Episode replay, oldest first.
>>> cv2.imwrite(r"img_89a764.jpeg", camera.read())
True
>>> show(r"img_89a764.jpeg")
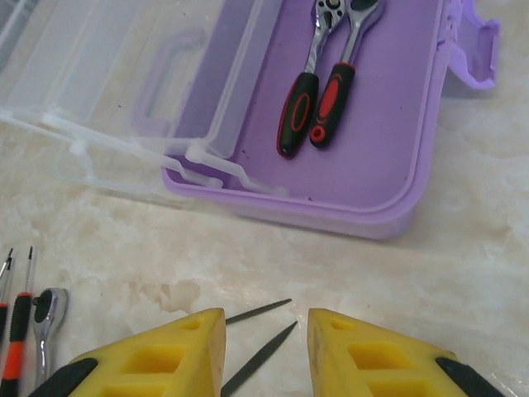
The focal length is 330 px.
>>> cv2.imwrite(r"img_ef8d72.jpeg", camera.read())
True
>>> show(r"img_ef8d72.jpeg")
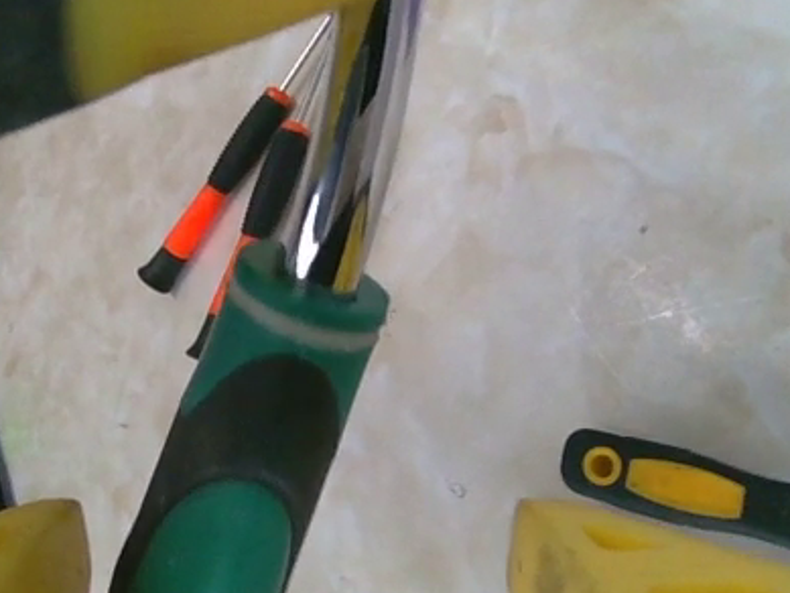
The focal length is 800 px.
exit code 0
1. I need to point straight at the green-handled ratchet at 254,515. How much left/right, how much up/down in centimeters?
left 0.5 cm and up 1.5 cm
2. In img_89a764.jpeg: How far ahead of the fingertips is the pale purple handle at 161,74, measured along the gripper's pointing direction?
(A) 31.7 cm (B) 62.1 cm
A
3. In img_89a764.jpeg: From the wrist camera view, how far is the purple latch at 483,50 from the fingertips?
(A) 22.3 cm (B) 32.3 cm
A
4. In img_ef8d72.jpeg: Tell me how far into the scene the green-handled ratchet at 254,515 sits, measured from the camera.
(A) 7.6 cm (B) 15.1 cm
A
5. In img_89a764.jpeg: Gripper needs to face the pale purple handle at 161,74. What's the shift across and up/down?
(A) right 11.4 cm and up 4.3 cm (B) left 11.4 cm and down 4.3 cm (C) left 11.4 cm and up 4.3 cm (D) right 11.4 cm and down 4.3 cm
C
